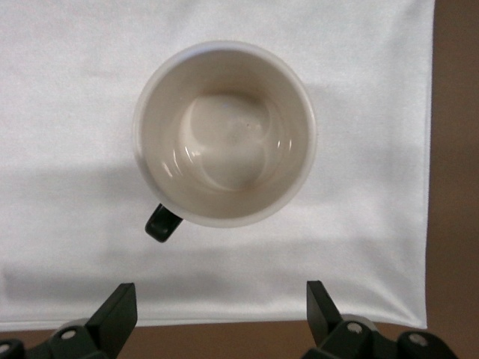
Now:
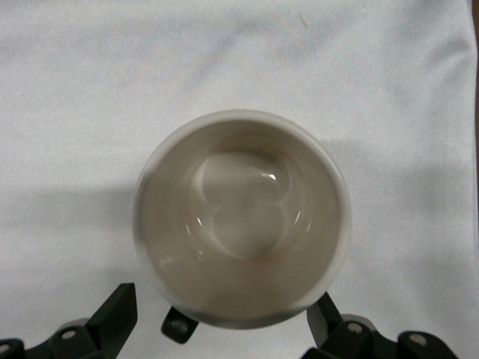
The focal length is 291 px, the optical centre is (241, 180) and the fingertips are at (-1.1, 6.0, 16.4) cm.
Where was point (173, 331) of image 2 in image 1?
[155, 231]
